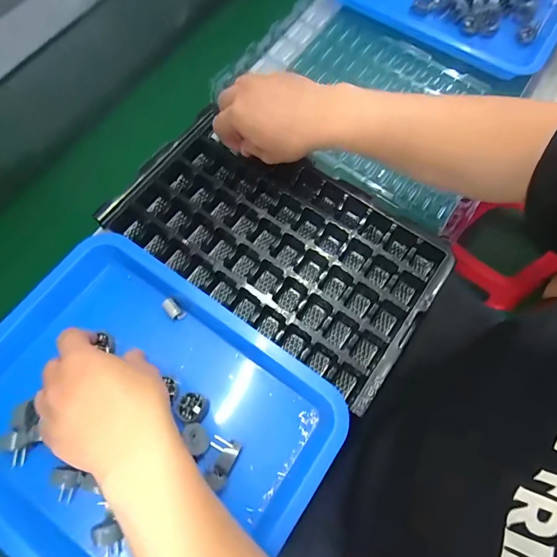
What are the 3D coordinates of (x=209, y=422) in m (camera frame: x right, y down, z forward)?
(-0.067, 0.141, 0.355)

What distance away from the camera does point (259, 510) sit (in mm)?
332

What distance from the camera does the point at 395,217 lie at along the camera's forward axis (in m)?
0.405

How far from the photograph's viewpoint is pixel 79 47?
1.955m

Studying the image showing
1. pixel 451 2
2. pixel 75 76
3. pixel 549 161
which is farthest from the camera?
pixel 75 76

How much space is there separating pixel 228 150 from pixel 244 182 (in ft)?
0.136

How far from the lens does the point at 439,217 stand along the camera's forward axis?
428 mm

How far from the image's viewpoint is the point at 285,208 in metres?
0.439

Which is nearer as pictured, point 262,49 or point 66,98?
point 262,49

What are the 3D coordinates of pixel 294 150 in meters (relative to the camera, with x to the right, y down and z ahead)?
(0.016, -0.131, 0.373)

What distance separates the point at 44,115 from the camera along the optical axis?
214.6cm

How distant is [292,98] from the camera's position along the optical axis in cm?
34.6

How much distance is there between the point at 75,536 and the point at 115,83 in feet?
7.784

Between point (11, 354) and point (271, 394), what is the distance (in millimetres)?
279

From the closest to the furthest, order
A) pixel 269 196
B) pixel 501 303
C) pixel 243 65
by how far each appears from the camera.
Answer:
pixel 269 196
pixel 243 65
pixel 501 303

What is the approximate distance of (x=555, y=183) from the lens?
304mm

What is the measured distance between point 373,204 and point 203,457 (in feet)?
1.035

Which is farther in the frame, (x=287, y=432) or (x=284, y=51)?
(x=284, y=51)

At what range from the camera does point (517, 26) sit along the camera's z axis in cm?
53.8

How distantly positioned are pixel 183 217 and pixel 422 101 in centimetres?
27.9

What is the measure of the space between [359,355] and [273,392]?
0.098 meters

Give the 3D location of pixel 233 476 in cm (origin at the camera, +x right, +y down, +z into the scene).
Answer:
(-4.2, 18.5, 33.8)

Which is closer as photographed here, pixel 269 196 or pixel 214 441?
pixel 214 441
